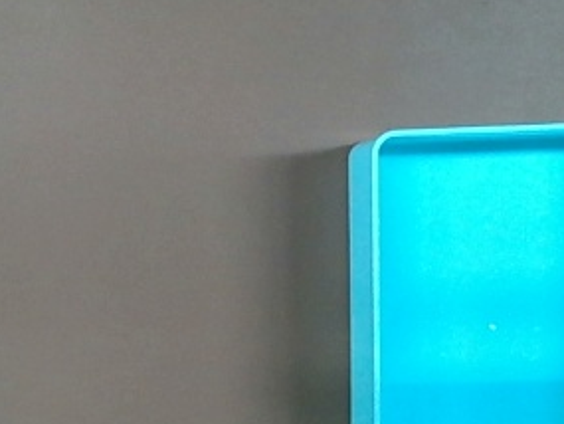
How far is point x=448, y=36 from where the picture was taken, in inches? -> 24.1 in.
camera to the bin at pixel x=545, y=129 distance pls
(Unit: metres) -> 0.530 m.
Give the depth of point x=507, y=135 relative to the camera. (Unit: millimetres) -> 587 mm.
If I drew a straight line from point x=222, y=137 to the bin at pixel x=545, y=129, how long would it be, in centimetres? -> 22.2 cm.
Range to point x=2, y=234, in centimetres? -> 56.9 cm.
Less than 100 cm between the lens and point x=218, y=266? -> Yes.
